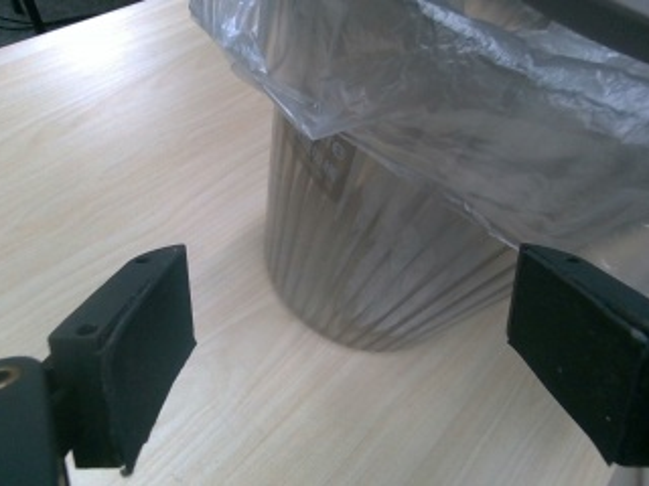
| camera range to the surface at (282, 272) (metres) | 0.293 |
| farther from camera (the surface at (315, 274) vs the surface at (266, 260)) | surface at (266, 260) |
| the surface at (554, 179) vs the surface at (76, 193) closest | surface at (554, 179) |
